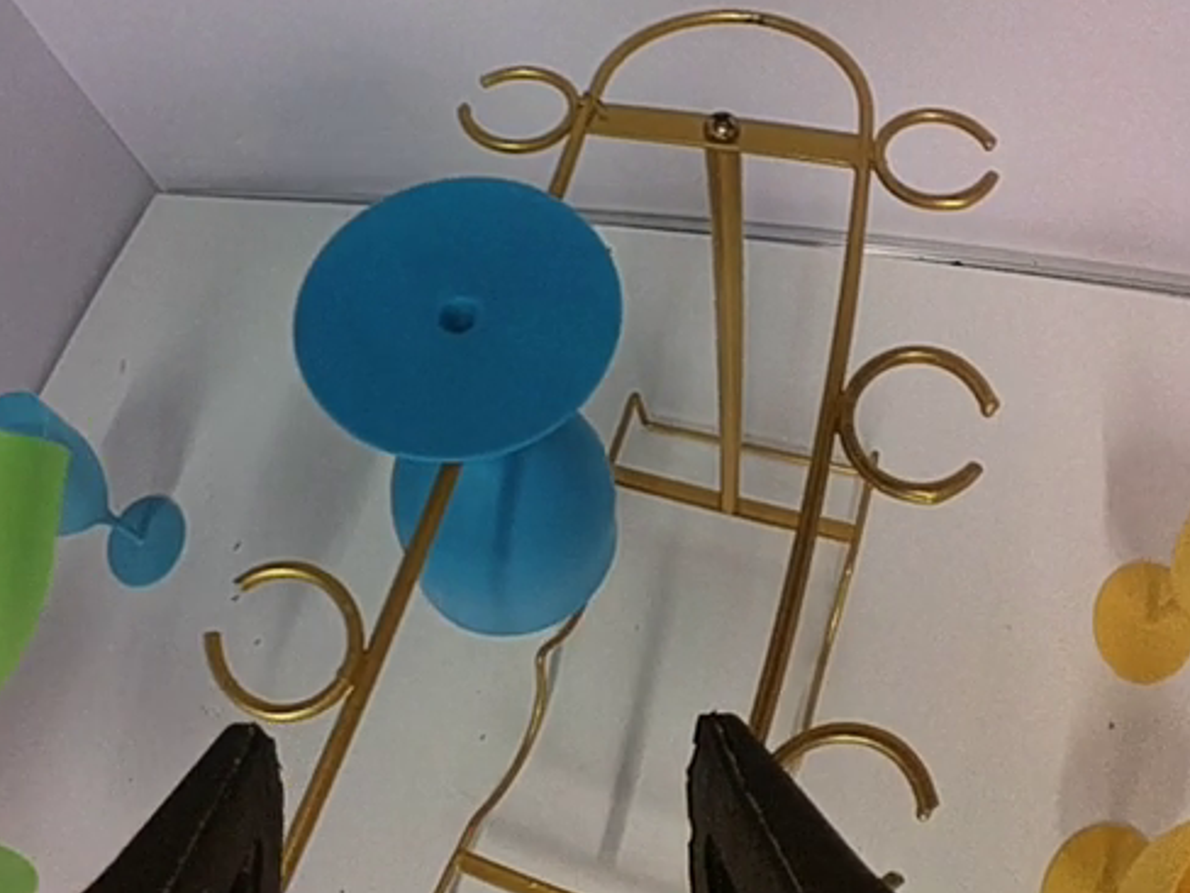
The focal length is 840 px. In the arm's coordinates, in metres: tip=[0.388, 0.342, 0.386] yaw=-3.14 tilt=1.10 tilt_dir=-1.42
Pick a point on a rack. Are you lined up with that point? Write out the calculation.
Rack: pixel (727, 137)
Going straight down, the gripper lands at: (681, 826)
Gap right in the picture ≈ 0.053 m
Gap up in the picture ≈ 0.151 m
Picture right, in the arm's axes = (cos(yaw), sin(yaw)) = (cos(-3.14), sin(-3.14)) = (-1.000, -0.002)
Picture up, in the arm's axes = (-sin(yaw), cos(yaw)) = (0.002, -1.000)
Move = gap right · picture right + gap up · picture up = 0.053 · (-1.000, -0.002) + 0.151 · (0.002, -1.000) = (-0.053, -0.151) m
New position = tip + move = (0.388, 0.342) + (-0.053, -0.151) = (0.335, 0.191) m
Length of the move = √((-0.053)² + (-0.151)²) = 0.160 m
Lined up (within 0.02 m)? 0.160 ≥ 0.02, so no
